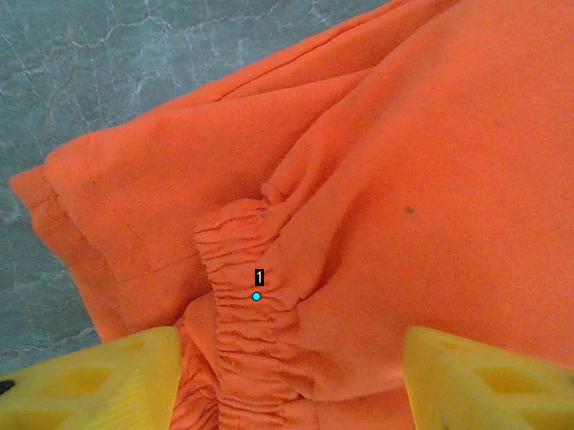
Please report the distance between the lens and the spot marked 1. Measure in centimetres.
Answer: 12.9 cm
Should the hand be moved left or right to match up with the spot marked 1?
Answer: Left
